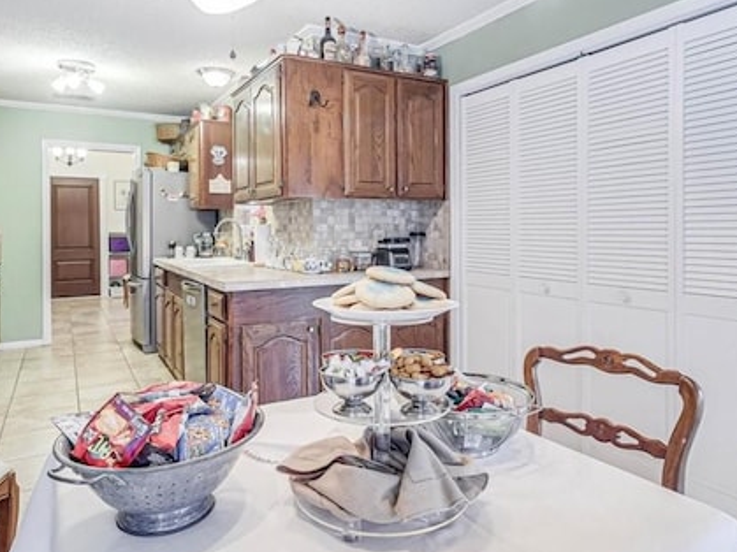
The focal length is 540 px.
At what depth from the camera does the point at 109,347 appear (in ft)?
18.2

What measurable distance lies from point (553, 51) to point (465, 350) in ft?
6.09

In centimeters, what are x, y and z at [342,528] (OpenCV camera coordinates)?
(-4, 36, 79)

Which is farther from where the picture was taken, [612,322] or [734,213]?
[612,322]

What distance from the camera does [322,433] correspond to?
1.23 metres

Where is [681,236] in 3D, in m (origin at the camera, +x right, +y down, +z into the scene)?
(1.31, -0.17, 2.24)

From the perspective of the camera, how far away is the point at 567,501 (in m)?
0.91

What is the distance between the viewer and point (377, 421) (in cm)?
91

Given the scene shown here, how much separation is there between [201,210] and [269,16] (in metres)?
2.49

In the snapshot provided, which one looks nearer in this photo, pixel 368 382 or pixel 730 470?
pixel 368 382

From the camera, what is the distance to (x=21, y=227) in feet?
17.7

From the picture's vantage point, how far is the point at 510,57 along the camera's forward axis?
10.0ft

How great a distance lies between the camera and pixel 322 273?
334 centimetres

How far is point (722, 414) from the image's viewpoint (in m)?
2.16

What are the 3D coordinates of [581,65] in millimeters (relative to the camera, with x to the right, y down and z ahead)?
(1062, -1052, 2638)

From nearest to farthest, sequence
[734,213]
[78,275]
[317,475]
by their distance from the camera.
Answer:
[317,475] → [734,213] → [78,275]

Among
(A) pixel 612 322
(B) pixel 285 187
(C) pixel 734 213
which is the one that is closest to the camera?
(C) pixel 734 213

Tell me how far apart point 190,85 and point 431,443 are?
4708 mm

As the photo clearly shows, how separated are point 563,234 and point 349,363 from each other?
213 centimetres

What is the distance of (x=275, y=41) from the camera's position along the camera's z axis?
3.67 meters

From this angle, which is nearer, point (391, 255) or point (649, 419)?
point (649, 419)

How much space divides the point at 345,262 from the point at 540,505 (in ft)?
8.81

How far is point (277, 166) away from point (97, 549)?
8.73ft
